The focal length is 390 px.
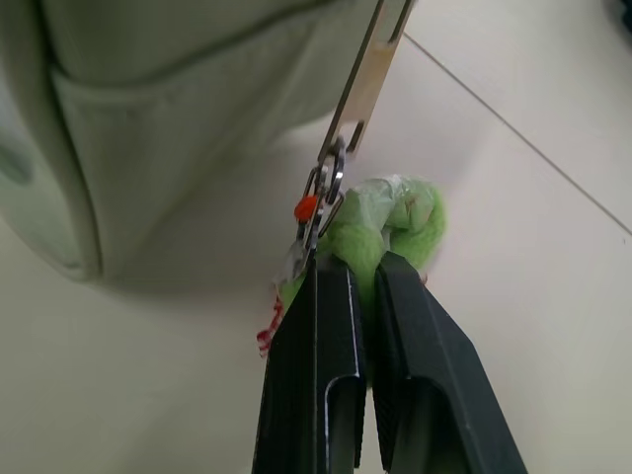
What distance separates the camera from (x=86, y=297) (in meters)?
0.11

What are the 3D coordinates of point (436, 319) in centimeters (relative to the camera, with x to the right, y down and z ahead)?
(2.2, 1.4, 6.8)

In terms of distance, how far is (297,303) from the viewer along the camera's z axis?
0.07 meters

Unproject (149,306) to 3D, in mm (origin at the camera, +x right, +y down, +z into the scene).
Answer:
(-46, 20, 111)

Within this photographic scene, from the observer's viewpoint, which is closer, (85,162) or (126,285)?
(85,162)

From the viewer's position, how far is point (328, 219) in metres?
0.09

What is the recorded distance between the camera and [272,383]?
0.06 metres

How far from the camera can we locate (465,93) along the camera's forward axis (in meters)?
0.21

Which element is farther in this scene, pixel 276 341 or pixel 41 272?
pixel 41 272

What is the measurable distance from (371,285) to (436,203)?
2.20 inches

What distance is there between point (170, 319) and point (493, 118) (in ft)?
0.64

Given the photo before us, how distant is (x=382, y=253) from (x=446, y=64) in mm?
172

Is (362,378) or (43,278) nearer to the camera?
(362,378)

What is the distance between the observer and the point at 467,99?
0.21m

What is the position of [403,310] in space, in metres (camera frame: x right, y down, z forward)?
(0.016, 0.013, 0.068)

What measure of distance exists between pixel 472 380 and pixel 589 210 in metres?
0.19

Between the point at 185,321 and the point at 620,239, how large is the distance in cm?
22.0

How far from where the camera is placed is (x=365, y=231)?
0.08 metres

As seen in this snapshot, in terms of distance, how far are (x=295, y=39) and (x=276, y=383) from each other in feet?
0.23

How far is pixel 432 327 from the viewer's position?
0.07m

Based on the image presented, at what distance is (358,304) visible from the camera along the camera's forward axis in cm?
7.0
